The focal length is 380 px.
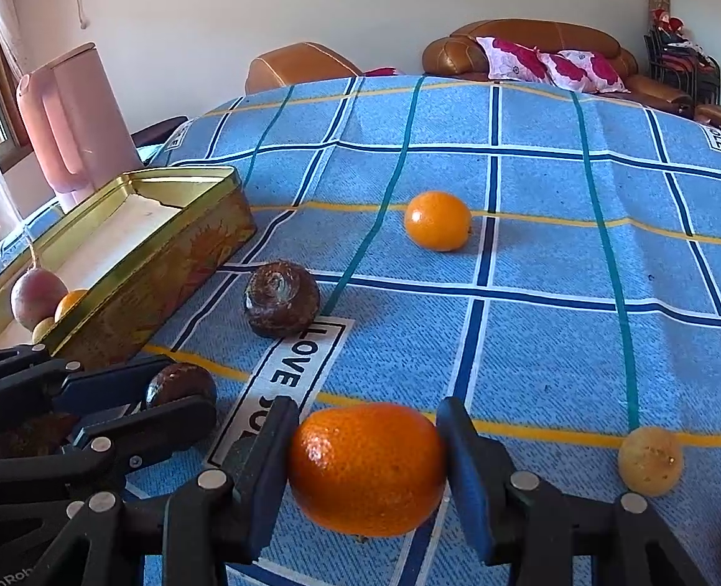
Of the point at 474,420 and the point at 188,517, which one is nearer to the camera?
the point at 188,517

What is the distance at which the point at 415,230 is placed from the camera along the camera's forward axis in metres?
0.222

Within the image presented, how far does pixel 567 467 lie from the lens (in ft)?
0.381

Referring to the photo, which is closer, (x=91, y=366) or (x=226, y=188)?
(x=91, y=366)

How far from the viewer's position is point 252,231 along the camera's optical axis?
0.278 meters

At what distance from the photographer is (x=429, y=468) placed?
0.292ft

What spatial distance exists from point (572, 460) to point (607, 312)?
3.32 inches

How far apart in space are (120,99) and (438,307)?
102.48 inches

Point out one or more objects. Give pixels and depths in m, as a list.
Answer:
- pink kettle (78, 122): 0.335 m
- small yellow fruit (651, 461): 0.093 m

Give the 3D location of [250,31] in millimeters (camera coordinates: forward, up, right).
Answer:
(1891, 1622, -681)

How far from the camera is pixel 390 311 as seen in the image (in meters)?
0.195

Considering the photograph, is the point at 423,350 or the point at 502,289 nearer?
the point at 423,350

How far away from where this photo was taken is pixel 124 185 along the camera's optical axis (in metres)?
0.340

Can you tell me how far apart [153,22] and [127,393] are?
2.543m

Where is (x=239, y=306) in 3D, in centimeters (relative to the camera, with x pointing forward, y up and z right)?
(21.6, -0.8, -7.1)

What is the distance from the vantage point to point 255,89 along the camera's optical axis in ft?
4.796

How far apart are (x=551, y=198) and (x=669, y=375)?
0.157 metres

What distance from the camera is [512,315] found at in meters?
0.177
